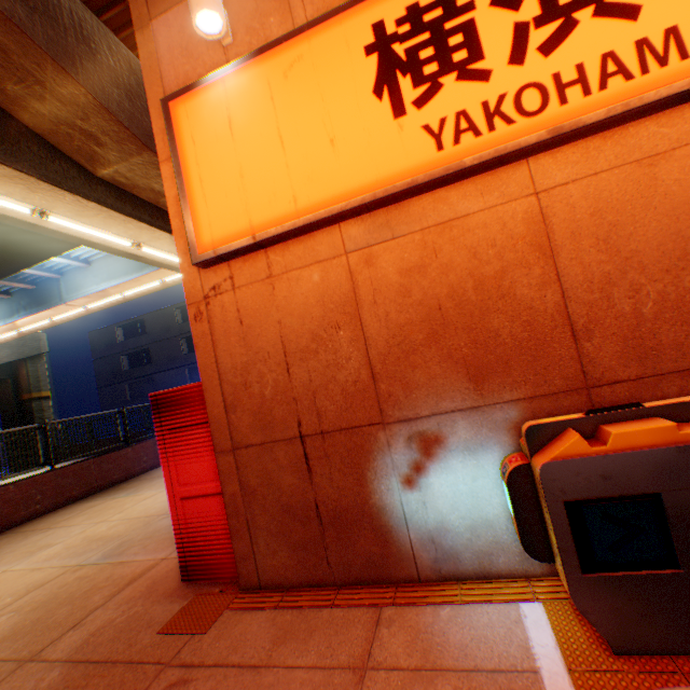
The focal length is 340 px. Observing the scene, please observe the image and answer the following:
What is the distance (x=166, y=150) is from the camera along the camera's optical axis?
11.6 ft

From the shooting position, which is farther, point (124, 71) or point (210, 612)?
point (124, 71)

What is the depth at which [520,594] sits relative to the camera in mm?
2432

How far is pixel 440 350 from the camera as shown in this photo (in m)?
2.78

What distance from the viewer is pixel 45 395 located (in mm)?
24297

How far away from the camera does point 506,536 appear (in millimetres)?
2637

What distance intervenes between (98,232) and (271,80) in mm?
7149

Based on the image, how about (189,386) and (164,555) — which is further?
(164,555)

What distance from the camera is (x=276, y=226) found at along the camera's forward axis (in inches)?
117

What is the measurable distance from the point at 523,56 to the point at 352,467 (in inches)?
133

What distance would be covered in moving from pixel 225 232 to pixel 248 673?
333 centimetres

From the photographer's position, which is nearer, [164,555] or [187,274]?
[187,274]

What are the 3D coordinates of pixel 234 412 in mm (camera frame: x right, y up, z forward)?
(-1058, -645, 3303)

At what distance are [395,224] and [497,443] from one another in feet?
6.35

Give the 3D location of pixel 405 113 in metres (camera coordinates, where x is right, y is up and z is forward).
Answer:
(0.47, 1.80, 2.68)

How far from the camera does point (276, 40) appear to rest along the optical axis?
300 cm

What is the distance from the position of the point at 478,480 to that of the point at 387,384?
40.0 inches

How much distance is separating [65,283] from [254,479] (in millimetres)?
18190

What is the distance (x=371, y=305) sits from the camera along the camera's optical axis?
294 cm

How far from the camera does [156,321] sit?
34.0 meters

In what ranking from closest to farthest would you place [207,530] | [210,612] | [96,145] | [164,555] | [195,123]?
[210,612] → [195,123] → [207,530] → [164,555] → [96,145]

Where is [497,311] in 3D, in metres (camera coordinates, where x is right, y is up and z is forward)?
(1.18, 0.26, 2.67)

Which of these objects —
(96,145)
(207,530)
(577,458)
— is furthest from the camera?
(96,145)
